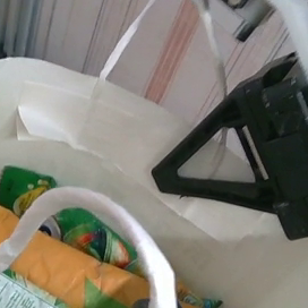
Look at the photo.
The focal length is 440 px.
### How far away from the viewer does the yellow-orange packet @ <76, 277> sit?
0.251 m

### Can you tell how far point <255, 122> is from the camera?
0.181 m

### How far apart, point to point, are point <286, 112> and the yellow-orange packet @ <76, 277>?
0.153 m

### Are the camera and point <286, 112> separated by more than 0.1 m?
yes

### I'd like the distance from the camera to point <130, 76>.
0.656 m

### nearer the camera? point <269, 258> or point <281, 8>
point <281, 8>

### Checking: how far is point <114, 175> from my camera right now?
0.268 m

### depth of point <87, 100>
0.245 m

